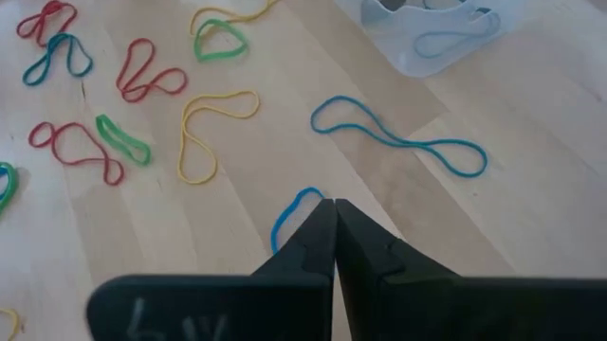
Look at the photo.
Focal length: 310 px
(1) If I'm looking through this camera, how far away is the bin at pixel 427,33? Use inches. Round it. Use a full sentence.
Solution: From where the picture was taken, the bin at pixel 427,33 is about 11 in away.
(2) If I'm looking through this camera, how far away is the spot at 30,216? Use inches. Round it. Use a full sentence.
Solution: From where the picture was taken, the spot at 30,216 is about 11 in away.
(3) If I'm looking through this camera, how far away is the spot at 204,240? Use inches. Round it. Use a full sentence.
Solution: From where the picture was taken, the spot at 204,240 is about 10 in away.
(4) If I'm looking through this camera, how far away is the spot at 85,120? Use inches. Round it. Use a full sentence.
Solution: From where the picture was taken, the spot at 85,120 is about 13 in away.
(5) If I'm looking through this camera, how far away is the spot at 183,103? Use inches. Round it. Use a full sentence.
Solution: From where the picture was taken, the spot at 183,103 is about 12 in away.
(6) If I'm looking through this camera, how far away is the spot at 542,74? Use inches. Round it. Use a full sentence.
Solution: From where the picture was taken, the spot at 542,74 is about 10 in away.
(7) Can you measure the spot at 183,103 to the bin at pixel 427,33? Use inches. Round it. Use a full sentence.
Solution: The direct distance between the spot at 183,103 and the bin at pixel 427,33 works out to 10 in.
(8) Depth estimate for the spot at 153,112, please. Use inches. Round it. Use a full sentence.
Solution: The camera sees the spot at 153,112 at a depth of 12 in.
